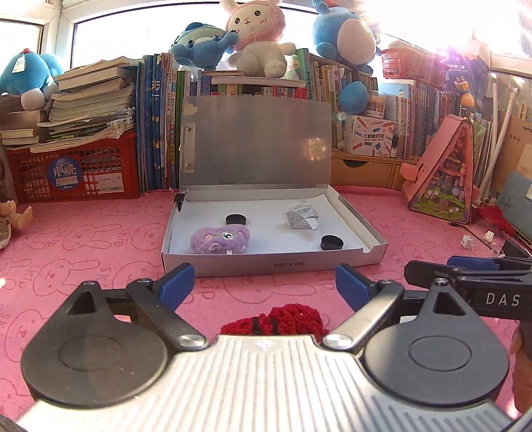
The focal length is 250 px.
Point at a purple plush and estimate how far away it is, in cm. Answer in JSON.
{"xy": [229, 239], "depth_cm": 30.2}
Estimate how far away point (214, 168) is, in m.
0.486
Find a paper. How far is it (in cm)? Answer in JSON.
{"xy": [302, 215], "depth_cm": 39.0}
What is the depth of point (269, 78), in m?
0.476
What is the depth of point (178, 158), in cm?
48.8
